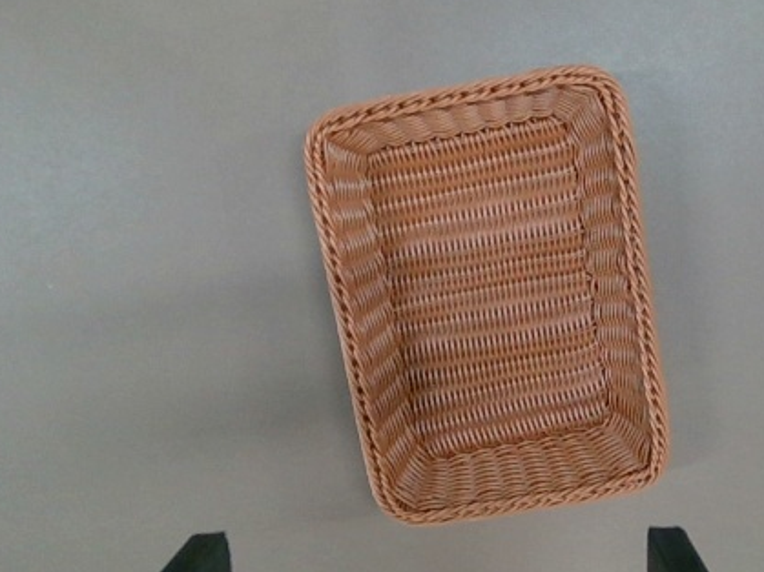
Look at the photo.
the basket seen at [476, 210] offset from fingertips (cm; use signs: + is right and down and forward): (0.6, -7.2, 43.9)
